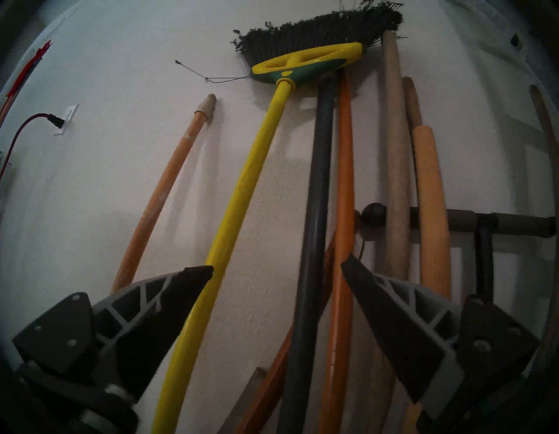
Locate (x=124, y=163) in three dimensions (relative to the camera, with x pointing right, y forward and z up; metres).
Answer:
(-0.343, 0.443, 0.111)

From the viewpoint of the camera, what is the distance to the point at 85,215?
0.419 m

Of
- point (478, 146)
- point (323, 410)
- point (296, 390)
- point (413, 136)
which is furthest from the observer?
point (478, 146)

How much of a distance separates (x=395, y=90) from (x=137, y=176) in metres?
0.523

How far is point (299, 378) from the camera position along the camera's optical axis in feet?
0.685

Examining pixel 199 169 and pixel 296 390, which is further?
pixel 199 169

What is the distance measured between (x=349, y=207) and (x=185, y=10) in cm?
89.9

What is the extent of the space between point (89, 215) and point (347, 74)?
652 mm

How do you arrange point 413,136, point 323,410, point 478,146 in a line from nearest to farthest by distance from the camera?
point 323,410
point 413,136
point 478,146

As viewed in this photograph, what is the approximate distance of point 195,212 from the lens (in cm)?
38.8

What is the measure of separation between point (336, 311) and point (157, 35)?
0.903 m

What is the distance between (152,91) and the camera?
49.7 centimetres

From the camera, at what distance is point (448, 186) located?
0.345m

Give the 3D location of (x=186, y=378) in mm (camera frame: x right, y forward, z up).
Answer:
(-84, 175, -156)

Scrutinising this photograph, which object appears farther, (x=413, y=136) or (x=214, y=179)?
(x=214, y=179)

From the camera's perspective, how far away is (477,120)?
1.225ft

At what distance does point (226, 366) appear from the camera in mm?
308

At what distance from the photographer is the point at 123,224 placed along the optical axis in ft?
1.313

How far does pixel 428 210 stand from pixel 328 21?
44.5 cm

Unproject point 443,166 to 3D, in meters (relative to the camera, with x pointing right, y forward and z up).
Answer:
(0.309, 0.356, 0.085)

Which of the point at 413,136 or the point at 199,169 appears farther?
the point at 199,169

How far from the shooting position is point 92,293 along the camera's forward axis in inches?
14.44

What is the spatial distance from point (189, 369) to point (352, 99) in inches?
20.02
